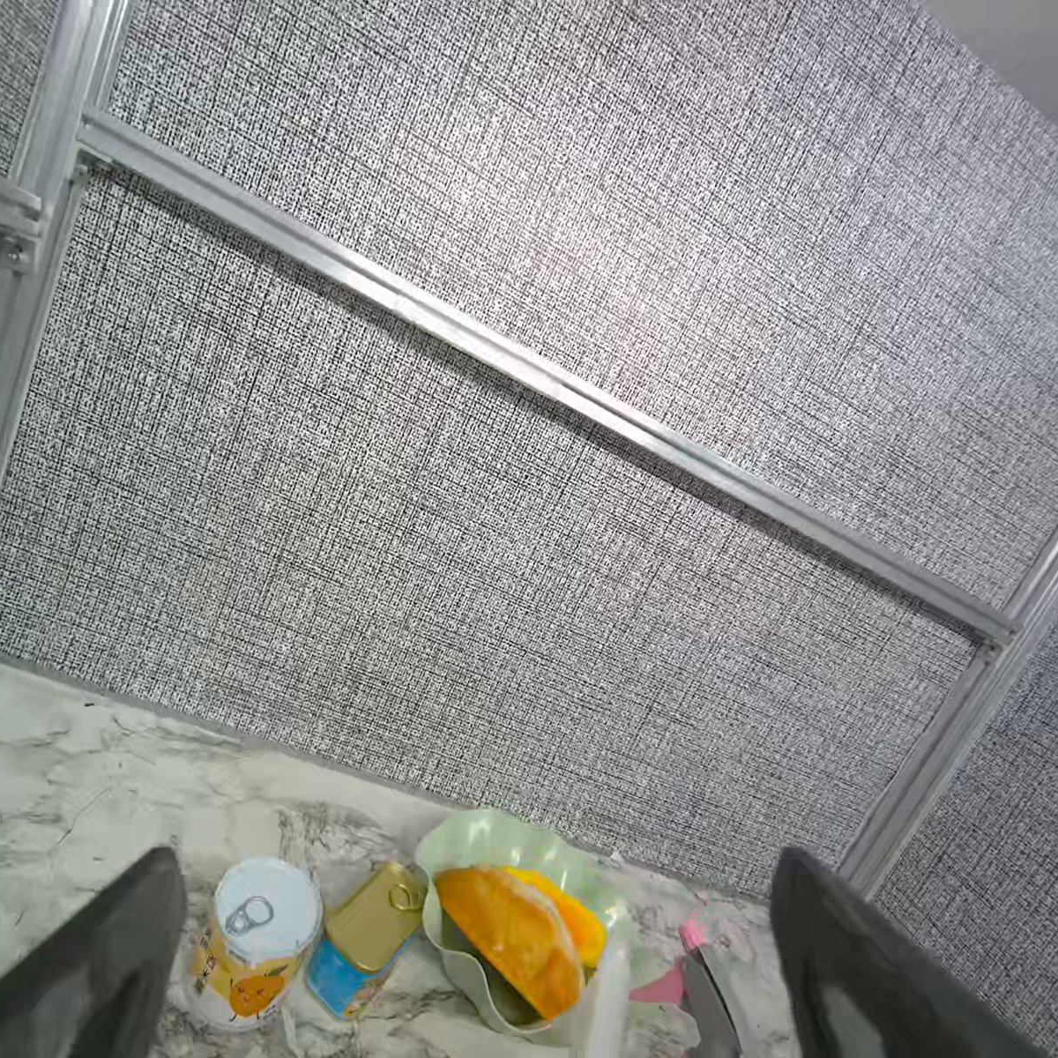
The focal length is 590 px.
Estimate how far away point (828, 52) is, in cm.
56.6
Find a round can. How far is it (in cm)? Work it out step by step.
Position in the image: (267, 905)
Edges: (205, 927), (299, 965)
Span in the image = √((299 - 205)² + (965 - 927)²) = 101 px
True span ≈ 6.4 cm
Depth = focal length · true span / span in the image = 590 · 6.4 / 101 = 37.4 cm
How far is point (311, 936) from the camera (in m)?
0.392
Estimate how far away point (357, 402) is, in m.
0.599
